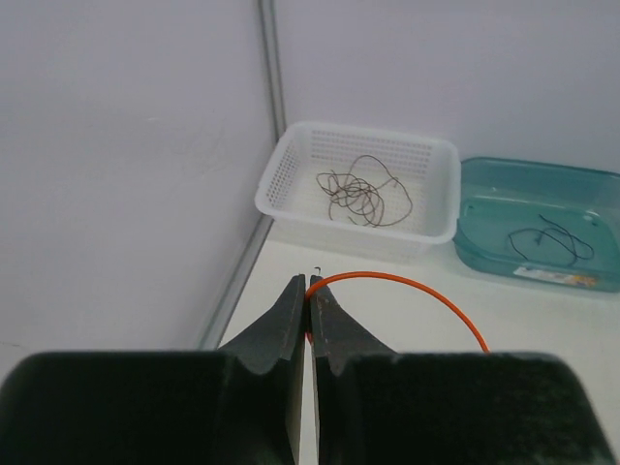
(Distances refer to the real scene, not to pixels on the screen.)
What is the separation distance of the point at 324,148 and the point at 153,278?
0.471 metres

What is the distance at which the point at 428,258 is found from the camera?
707 mm

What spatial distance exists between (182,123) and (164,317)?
0.281m

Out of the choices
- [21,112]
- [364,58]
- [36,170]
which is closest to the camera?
[21,112]

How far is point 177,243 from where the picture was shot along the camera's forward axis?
558 mm

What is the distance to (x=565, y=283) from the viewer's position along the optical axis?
0.638 meters

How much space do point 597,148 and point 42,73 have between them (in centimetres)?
82.8

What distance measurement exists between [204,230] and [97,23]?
33.7 centimetres

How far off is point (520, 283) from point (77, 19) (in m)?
0.719

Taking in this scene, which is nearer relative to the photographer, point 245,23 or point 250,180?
point 245,23

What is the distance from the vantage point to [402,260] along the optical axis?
0.702 m

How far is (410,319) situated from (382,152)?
0.356m

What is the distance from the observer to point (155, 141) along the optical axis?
18.16 inches

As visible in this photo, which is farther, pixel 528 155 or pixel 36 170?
pixel 528 155

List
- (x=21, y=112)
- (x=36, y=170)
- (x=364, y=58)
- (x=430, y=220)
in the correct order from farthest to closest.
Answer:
(x=430, y=220) → (x=364, y=58) → (x=36, y=170) → (x=21, y=112)

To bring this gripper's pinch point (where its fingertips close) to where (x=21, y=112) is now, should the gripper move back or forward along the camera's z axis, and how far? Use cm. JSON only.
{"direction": "forward", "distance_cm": 14.9}

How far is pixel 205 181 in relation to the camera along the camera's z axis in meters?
0.598

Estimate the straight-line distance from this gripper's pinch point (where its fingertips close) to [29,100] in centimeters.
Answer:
30.2

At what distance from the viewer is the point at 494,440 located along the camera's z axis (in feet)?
0.097

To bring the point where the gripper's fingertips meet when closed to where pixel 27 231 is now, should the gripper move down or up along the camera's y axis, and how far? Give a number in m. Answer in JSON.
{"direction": "up", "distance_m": 0.024}

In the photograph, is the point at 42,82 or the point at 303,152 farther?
the point at 303,152

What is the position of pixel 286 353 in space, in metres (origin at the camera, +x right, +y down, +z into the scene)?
(-0.005, 0.023, 0.075)

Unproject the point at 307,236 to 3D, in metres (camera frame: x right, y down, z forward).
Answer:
(-0.009, -0.003, 0.711)

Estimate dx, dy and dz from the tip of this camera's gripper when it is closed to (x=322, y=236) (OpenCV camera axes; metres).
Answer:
(0.020, -0.020, 0.545)

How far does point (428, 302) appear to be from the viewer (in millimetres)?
653

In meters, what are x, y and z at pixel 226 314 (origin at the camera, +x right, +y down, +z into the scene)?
(-0.152, 0.134, 0.671)

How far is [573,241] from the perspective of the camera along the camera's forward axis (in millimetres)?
714
